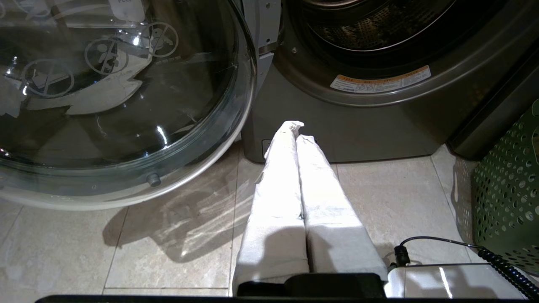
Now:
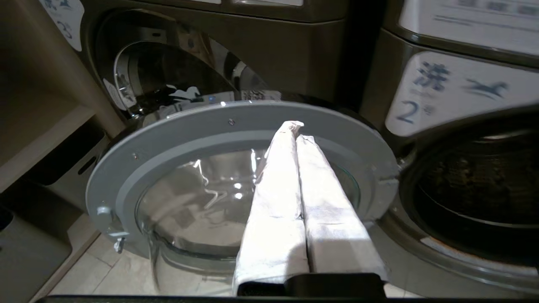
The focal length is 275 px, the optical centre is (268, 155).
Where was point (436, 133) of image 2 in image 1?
out of view
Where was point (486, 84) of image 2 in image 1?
out of view
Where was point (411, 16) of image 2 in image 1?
out of view
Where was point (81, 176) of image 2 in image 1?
out of view
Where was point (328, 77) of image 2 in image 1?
out of view
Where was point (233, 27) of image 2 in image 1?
out of view
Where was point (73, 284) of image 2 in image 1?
out of view
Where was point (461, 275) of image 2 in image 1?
[375, 111]
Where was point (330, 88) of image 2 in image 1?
out of view
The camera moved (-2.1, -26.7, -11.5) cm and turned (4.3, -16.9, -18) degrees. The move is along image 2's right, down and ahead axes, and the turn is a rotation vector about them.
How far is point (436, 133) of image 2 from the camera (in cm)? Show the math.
In image 1: out of view, so can't triangulate
Depth ≈ 43.1 cm
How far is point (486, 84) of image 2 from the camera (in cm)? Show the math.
In image 1: out of view, so can't triangulate
Depth ≈ 34.6 cm
